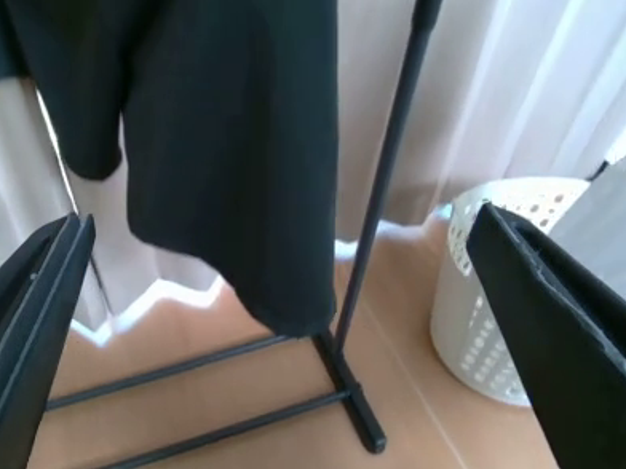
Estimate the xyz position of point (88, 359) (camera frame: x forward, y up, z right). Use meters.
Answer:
(1.073, -0.272, -0.486)

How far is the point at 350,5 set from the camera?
3.016ft

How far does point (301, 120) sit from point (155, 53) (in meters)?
0.145

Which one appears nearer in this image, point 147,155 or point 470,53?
point 147,155

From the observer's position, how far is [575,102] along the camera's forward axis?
1335 millimetres

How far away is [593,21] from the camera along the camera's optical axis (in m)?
1.149

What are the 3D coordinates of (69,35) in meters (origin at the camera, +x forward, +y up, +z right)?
(0.450, 0.180, -0.219)

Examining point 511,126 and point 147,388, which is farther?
point 511,126

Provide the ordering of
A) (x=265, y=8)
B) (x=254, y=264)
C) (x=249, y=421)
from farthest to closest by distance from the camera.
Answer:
(x=249, y=421) → (x=254, y=264) → (x=265, y=8)

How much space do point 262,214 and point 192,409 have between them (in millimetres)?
749

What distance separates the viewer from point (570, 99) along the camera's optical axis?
4.343 feet

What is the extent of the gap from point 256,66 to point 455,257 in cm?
73.2

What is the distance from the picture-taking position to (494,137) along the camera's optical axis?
4.337 feet

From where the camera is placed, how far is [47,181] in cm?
82.6

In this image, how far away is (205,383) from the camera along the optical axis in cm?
106.9

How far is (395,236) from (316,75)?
114.8 cm

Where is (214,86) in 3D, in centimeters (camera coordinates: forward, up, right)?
(36.8, 10.5, -7.0)

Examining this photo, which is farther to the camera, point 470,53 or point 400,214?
point 400,214

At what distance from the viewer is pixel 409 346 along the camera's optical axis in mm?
1188

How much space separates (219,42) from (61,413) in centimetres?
92.4

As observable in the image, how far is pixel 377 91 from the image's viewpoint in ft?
3.433

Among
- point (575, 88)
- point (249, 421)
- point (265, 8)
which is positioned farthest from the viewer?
point (575, 88)

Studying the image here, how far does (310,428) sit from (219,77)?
83.0cm
